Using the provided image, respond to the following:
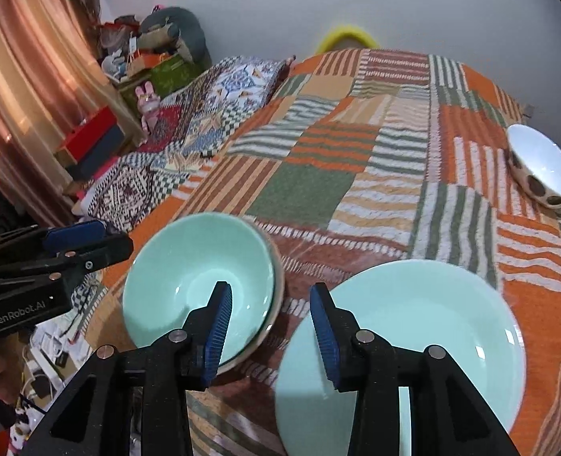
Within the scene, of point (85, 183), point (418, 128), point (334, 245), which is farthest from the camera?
point (85, 183)

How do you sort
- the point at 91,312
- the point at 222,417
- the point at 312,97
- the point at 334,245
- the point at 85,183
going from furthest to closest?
the point at 85,183 > the point at 312,97 > the point at 91,312 > the point at 334,245 > the point at 222,417

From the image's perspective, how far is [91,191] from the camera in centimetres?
59.3

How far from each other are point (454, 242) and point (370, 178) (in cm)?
12.4

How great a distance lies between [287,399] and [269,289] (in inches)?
3.09

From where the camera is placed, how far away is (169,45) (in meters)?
1.109

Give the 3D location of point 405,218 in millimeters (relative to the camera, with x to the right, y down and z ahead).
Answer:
(119, -9, 212)

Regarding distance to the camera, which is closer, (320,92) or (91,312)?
(91,312)

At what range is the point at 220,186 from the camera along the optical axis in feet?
1.094

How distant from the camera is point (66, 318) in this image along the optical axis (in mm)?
424

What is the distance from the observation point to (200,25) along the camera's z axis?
1.113m

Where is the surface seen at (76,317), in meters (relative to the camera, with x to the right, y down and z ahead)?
(-0.507, 0.223, 0.427)

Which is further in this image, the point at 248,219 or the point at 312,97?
the point at 312,97

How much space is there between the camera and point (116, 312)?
0.239 metres

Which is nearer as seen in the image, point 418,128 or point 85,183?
point 418,128

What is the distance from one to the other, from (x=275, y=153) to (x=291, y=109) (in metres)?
0.220

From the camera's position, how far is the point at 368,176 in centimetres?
27.4

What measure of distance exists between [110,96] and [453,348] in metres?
1.795

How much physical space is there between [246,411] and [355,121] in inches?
16.07

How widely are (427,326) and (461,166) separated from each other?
200 millimetres

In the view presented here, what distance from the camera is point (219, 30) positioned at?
1.140 metres

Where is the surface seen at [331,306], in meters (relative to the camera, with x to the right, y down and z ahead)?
(0.021, 0.032, 0.096)

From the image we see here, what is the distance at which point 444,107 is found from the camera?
36.0 cm
